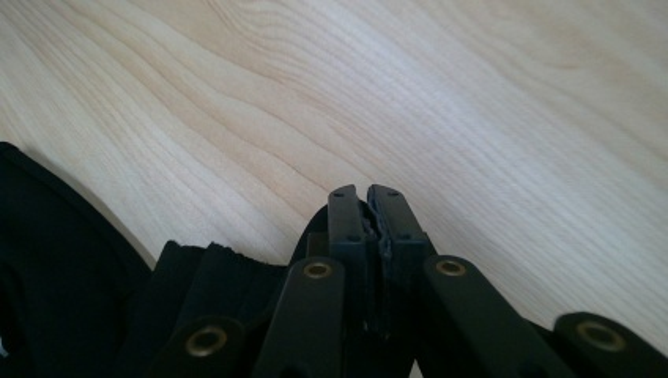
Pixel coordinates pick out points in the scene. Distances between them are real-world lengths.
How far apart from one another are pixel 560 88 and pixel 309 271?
145 mm

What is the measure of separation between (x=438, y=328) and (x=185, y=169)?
0.140m

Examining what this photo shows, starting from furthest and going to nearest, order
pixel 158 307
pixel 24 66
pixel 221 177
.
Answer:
pixel 24 66
pixel 221 177
pixel 158 307

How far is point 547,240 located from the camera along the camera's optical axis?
0.139 m

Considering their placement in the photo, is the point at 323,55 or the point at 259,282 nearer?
the point at 259,282

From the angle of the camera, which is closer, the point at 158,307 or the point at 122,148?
the point at 158,307

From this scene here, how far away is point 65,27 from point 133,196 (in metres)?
0.109

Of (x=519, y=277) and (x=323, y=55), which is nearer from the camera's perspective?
(x=519, y=277)

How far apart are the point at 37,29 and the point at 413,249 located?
0.786 ft

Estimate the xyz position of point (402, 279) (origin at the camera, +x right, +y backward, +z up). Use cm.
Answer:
(1.5, -7.7, -2.0)

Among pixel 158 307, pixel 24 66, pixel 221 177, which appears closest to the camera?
pixel 158 307

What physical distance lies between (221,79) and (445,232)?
0.129m

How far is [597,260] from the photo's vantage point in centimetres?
13.6

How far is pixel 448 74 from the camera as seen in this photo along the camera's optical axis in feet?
0.516

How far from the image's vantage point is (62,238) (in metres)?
0.149

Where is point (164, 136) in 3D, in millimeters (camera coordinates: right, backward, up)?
(-84, -169, 26)

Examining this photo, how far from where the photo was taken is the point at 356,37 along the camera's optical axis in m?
0.166

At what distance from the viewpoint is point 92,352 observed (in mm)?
138

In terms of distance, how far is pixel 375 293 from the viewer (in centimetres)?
8.3

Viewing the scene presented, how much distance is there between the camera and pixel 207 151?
0.539 feet

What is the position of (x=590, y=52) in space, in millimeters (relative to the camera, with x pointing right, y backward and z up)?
(114, -151, 61)

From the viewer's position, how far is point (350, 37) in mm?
167

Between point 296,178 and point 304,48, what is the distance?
6.6 cm
